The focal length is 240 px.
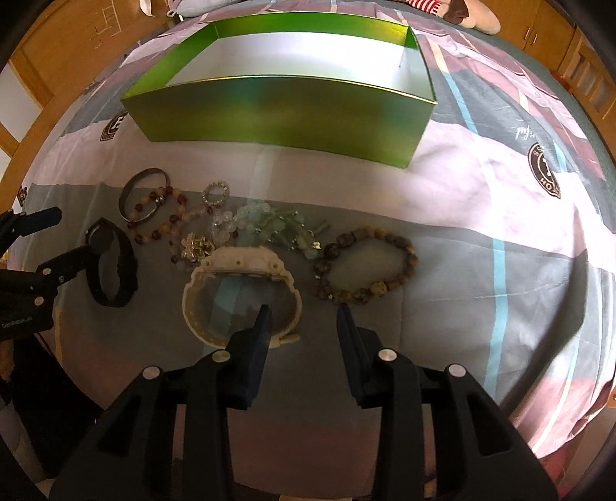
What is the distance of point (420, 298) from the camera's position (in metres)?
0.146

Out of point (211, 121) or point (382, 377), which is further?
point (211, 121)

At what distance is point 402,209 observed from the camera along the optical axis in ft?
0.548

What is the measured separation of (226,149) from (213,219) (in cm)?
7.2

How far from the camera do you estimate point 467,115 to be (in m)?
0.205

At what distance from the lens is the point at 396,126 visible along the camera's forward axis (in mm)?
139

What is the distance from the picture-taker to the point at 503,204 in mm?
165

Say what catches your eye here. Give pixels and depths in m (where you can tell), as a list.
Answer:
- cream watch (241, 296): 0.153 m
- open green box (277, 115): 0.156 m
- brown bead bracelet (366, 265)
- black watch (112, 269): 0.163 m

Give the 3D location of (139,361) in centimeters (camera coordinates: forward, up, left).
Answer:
(13.8, -8.6, 12.9)

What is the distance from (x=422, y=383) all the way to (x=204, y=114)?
226mm

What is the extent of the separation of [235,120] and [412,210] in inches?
6.23

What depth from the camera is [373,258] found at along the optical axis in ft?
0.513

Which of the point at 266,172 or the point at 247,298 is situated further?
the point at 266,172

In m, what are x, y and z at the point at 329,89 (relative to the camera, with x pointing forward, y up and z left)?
(0.124, 0.103, -0.016)

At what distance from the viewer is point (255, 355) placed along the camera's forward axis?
0.081 metres

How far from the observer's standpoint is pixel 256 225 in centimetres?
16.8

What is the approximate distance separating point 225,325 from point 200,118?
17.1cm

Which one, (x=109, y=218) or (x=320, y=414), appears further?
(x=109, y=218)
